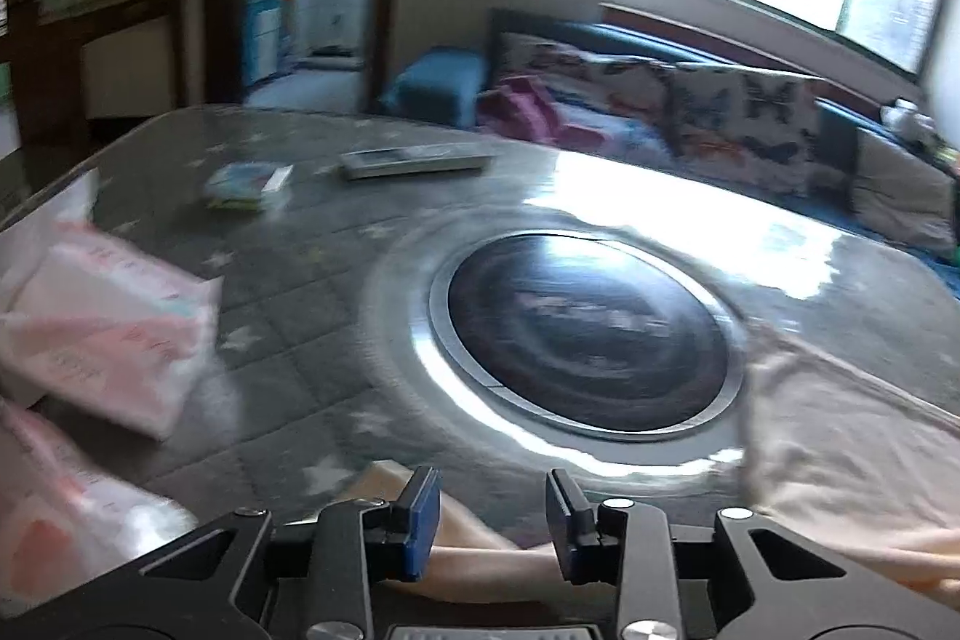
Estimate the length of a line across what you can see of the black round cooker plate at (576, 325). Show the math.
Real size ≈ 21.1 cm
Edge pixels: (449, 285), (725, 377)
Size in the image = √((725 - 449)² + (377 - 285)²) = 291 px
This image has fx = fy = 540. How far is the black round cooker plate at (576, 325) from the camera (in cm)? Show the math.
Distance from the camera = focal length · real size / size in the image = 540 · 21.1 / 291 = 39.2 cm
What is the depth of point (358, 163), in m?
0.502
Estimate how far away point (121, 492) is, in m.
0.196
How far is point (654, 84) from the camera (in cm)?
165.7
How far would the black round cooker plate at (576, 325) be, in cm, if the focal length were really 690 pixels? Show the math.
Distance from the camera = focal length · real size / size in the image = 690 · 21.1 / 291 = 50.0 cm
